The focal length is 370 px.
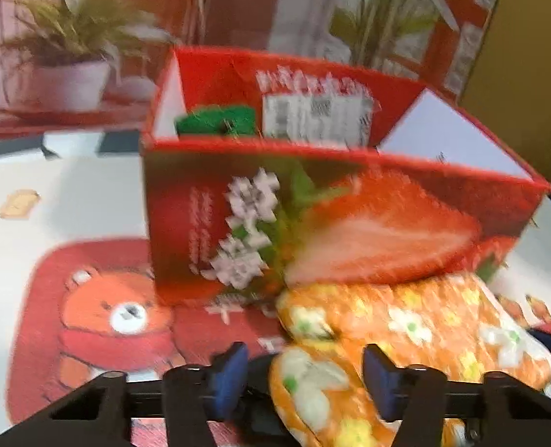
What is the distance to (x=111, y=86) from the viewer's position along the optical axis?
0.520m

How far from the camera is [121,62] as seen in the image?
1.638ft

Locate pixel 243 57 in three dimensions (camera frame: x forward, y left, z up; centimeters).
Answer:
(34.6, 3.4, 16.7)

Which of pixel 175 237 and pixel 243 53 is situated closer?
pixel 175 237

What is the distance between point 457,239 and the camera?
250mm

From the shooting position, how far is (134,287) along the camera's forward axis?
0.816ft

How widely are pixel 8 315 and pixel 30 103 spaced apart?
45.0 cm

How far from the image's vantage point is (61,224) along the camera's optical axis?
289 mm

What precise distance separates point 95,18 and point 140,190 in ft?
1.068

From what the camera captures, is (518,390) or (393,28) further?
(393,28)

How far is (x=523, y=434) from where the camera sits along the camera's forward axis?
0.172 feet

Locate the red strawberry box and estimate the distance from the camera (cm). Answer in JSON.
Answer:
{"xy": [359, 238], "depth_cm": 22.8}

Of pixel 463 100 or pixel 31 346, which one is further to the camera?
pixel 463 100

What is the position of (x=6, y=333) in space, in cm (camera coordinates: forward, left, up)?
(19.7, 18.9, -6.8)

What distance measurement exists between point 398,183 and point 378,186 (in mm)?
13

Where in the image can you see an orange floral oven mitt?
[433, 320]

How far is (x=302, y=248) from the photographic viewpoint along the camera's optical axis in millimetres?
226

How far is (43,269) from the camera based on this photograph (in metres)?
0.246

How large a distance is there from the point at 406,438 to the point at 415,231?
190 millimetres
